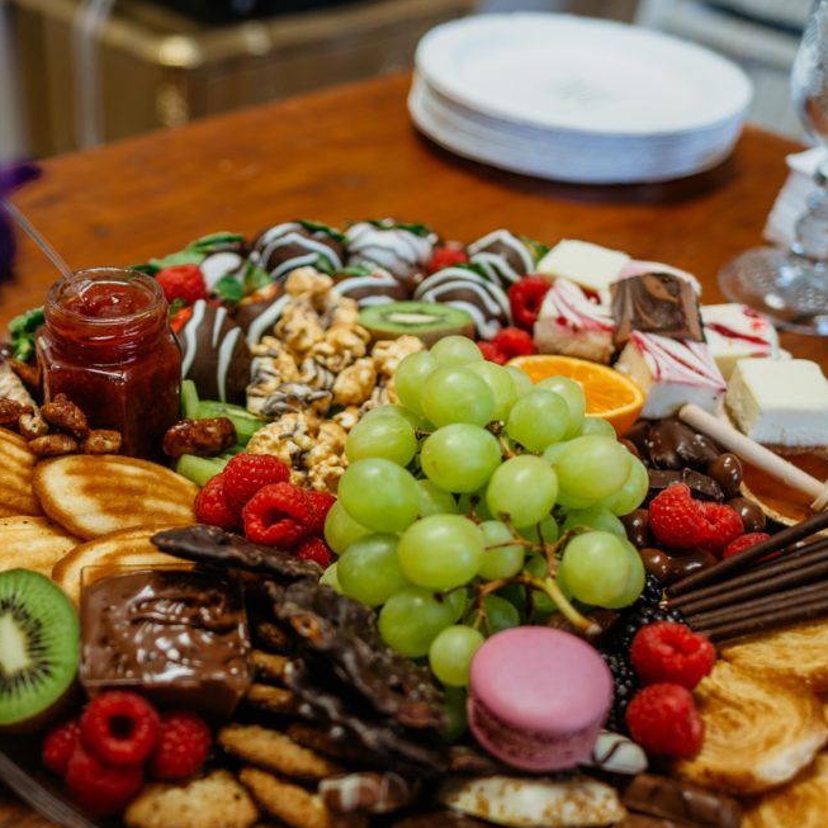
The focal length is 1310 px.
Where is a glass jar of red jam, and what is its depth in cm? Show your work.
Position in the image: (113, 354)
Edge pixels: (77, 271), (159, 457)
Apparent size = sqrt((159 - 77)**2 + (457 - 271)**2) = 203 px
Physical size ~ 8.0 cm
Distance from the camera = focal length * physical size / apparent size = 1310 * 8.0 / 203 = 51.6 cm
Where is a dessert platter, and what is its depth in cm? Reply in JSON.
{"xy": [459, 595], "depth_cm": 44.6}
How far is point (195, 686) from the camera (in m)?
0.40
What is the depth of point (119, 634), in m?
0.42
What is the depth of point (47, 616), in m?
0.43
